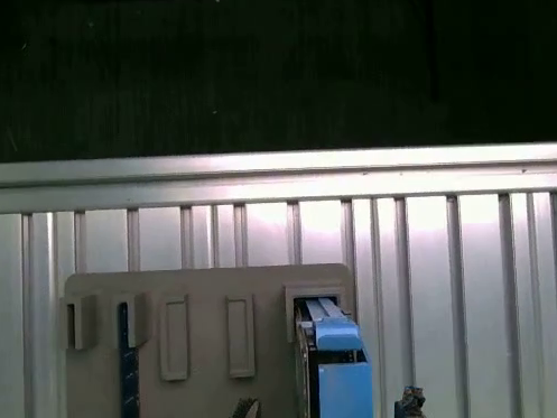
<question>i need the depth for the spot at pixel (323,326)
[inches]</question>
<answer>6.9</answer>
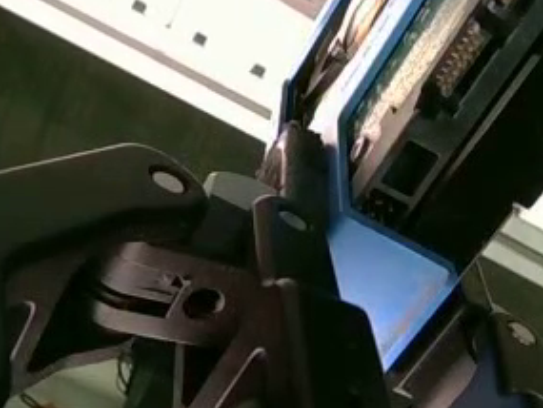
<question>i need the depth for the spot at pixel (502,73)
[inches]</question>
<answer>4.7</answer>
